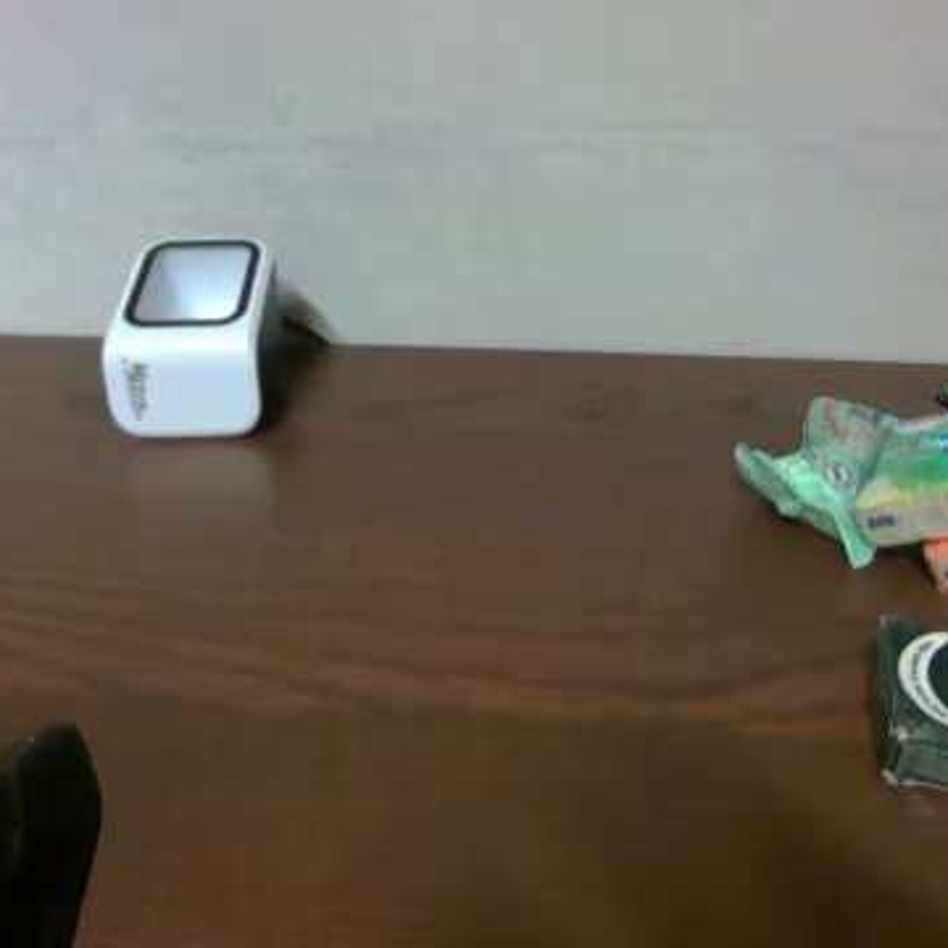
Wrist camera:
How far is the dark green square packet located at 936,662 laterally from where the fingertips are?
Right 15.6 cm
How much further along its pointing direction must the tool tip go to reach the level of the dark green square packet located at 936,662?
18.7 cm
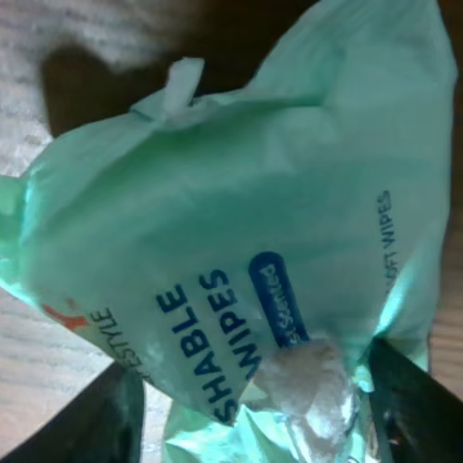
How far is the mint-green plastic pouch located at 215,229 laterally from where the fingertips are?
Left 0.4 cm
